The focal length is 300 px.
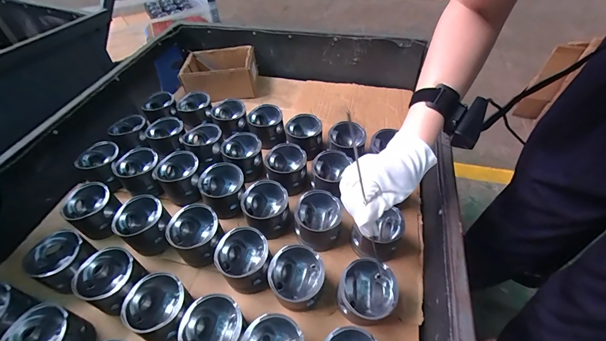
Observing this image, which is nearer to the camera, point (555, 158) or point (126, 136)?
point (555, 158)

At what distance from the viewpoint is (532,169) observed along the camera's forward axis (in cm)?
52.1

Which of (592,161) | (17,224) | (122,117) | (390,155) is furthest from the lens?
(122,117)

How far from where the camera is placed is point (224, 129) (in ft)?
2.335

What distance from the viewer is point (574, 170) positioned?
17.96 inches

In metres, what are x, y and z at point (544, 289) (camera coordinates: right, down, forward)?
(0.535, 0.264, 0.666)

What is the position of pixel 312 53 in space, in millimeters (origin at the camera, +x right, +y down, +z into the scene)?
(27, -339, 876)

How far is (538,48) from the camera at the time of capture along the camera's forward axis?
5.769 feet

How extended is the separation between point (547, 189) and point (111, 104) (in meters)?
0.924

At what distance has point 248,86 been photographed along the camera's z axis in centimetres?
85.8

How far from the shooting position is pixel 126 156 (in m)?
0.626

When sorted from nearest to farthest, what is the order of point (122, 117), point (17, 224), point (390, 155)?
point (390, 155) → point (17, 224) → point (122, 117)

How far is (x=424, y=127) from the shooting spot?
39.1 centimetres

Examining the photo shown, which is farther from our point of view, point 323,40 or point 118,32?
point 118,32

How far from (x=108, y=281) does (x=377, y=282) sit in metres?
0.431

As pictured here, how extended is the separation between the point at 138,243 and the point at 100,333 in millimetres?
143

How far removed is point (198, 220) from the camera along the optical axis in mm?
547

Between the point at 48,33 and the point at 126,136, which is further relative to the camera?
the point at 48,33

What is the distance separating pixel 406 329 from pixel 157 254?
447 millimetres

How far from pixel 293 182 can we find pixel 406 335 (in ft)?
1.078

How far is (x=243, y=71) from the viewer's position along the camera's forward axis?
825mm

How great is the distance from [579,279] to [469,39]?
0.463 metres

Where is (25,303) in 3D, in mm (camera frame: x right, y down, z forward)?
(-433, 207, 470)
